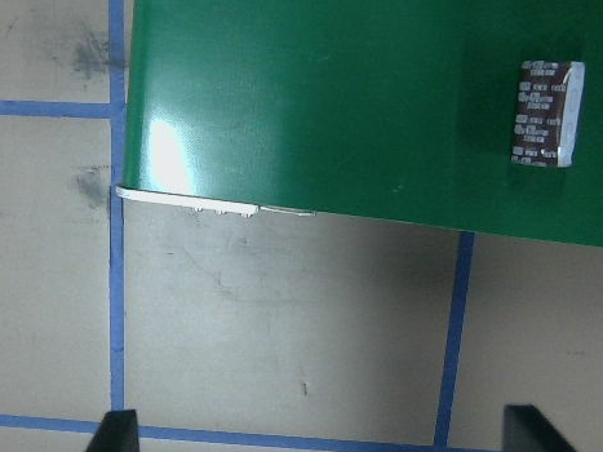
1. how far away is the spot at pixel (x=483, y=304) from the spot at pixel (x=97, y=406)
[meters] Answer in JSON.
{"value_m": 0.291}
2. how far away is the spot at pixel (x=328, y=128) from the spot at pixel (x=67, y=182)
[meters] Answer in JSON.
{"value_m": 0.193}
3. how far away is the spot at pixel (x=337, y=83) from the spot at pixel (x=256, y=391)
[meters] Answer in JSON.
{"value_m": 0.237}
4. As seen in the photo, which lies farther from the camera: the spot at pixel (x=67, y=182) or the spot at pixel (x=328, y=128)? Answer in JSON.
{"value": "spot at pixel (x=67, y=182)"}
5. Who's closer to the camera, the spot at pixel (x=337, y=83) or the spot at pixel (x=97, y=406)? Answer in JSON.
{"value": "spot at pixel (x=337, y=83)"}
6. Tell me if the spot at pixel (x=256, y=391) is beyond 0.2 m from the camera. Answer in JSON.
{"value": true}
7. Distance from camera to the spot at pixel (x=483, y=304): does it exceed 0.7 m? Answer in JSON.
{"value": false}
